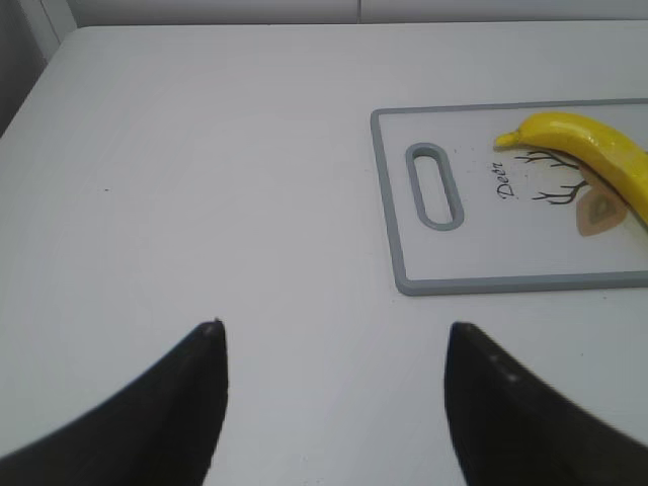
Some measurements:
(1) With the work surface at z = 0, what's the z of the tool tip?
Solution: Approximately 8.6 in
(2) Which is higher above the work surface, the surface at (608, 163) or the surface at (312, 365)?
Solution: The surface at (608, 163)
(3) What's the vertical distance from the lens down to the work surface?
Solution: Approximately 13.1 in
